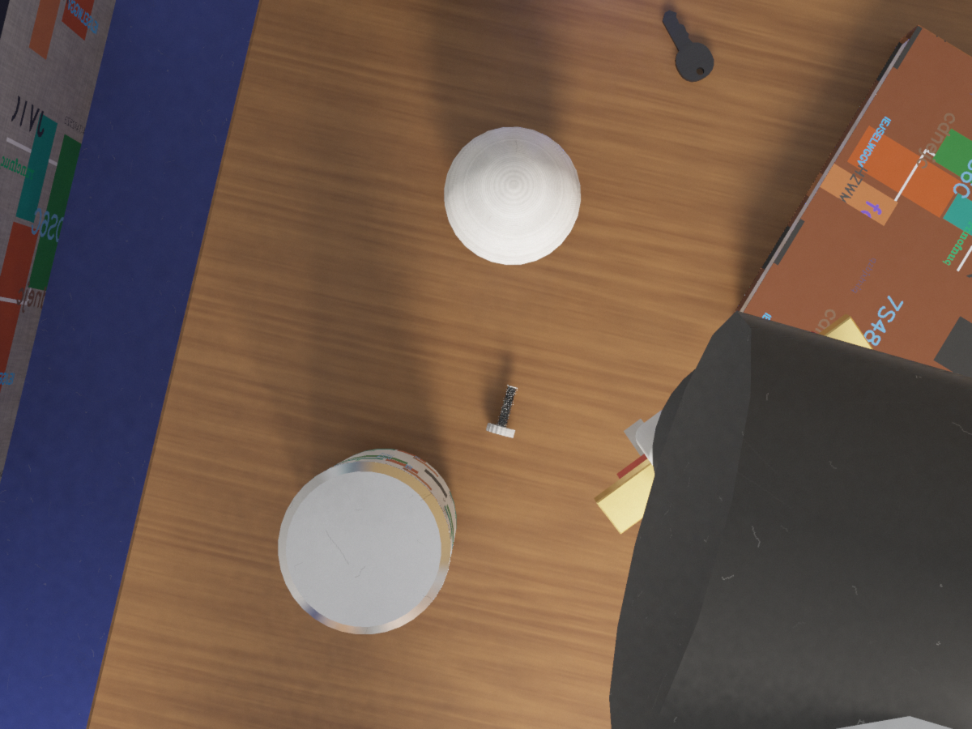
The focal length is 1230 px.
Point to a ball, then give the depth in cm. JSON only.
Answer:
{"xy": [512, 195], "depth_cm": 57.0}

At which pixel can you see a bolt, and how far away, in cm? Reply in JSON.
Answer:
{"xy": [504, 415], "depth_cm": 62.5}

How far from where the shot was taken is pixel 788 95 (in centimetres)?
63.7

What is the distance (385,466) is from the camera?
0.527 m

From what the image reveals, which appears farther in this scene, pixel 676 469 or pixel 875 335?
pixel 875 335

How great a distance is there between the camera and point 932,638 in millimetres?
236

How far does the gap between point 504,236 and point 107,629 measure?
950mm

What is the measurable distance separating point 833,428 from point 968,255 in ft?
1.330

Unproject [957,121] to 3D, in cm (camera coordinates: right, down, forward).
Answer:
(23.3, -12.0, 60.9)

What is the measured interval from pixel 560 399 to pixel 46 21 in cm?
80.8

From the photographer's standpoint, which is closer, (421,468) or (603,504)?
(603,504)

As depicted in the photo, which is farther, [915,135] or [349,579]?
[915,135]

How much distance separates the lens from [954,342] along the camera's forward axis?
0.608m

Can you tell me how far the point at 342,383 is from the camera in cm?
63.5

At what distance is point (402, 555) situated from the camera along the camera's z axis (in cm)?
52.4

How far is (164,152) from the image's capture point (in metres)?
1.360

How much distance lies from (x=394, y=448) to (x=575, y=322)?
0.113m

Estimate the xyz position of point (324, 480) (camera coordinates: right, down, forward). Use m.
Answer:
(-0.069, 0.049, 0.525)

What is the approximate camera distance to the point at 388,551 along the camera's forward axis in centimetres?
52.4
